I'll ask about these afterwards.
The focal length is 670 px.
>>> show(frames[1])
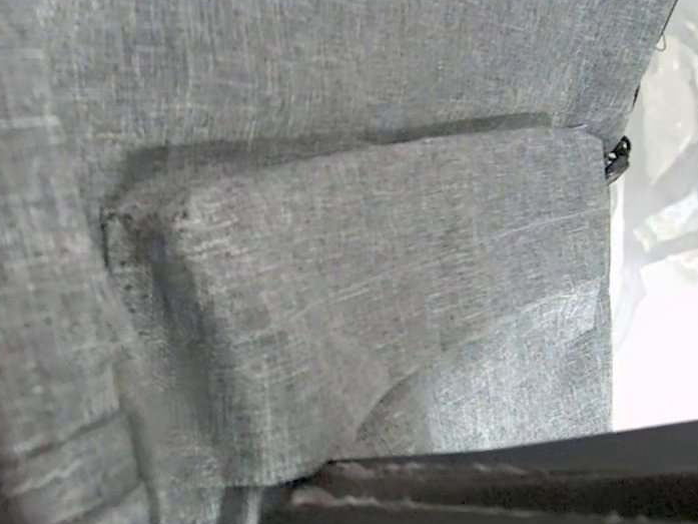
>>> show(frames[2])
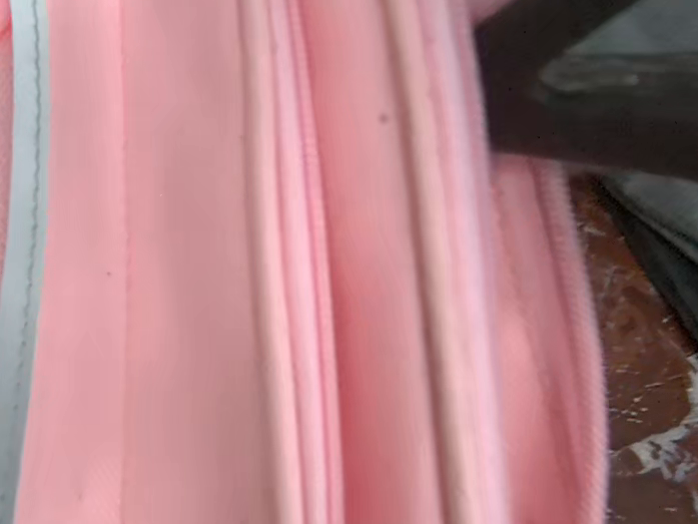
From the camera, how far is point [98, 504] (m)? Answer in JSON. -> {"value_m": 0.095}
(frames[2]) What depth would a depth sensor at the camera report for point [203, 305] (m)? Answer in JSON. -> {"value_m": 0.101}
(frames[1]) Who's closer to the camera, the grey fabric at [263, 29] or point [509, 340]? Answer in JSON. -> {"value": "grey fabric at [263, 29]"}
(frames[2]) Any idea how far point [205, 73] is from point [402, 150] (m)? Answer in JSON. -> {"value_m": 0.035}
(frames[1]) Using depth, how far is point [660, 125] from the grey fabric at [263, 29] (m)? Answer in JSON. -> {"value_m": 0.513}
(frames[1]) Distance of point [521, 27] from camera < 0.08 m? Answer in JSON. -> {"value": false}
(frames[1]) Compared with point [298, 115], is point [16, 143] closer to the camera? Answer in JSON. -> {"value": true}
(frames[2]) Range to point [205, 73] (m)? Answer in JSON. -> {"value_m": 0.112}
